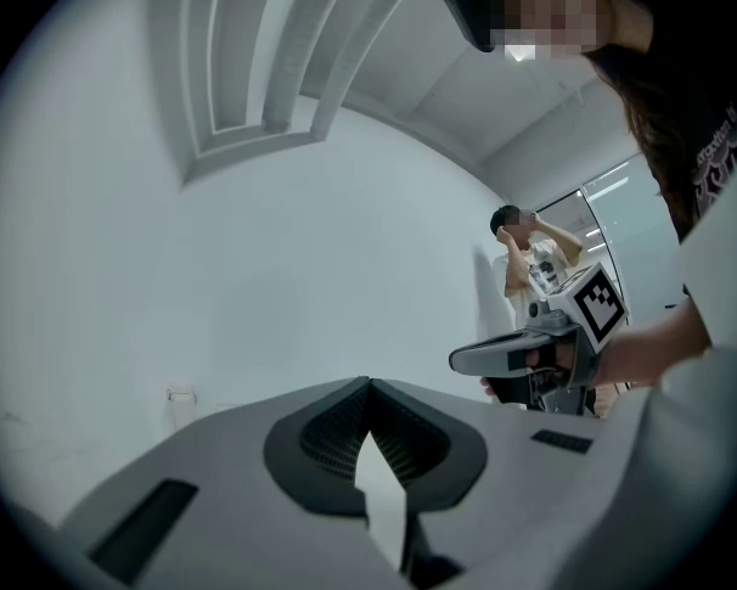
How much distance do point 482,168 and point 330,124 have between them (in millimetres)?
1834

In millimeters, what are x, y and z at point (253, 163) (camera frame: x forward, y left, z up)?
(532, 431, 493)

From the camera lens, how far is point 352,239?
63.7 centimetres

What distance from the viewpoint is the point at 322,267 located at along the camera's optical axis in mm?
566

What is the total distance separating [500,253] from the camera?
1173mm

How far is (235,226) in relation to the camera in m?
0.469

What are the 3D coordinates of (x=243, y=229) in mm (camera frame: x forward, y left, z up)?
(480, 381, 201)

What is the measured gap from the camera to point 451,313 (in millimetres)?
773

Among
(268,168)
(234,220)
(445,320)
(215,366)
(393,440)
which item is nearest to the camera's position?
(393,440)

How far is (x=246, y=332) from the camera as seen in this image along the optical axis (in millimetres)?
429

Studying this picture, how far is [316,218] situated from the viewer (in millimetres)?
597

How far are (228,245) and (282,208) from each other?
0.215 metres

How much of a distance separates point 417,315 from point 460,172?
136.5 centimetres

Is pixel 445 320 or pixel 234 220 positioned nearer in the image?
pixel 234 220

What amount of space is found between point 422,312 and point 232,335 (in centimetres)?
63.6

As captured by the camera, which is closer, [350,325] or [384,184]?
[350,325]

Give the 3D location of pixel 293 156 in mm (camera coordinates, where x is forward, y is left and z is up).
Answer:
(613, 306, 568)

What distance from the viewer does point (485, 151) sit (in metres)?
1.465

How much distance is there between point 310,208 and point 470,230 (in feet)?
3.125

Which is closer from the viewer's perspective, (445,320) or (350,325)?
(350,325)

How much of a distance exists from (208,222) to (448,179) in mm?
1375

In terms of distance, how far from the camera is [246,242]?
1.562ft

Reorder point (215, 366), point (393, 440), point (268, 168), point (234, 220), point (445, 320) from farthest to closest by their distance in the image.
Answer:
point (445, 320), point (268, 168), point (234, 220), point (215, 366), point (393, 440)
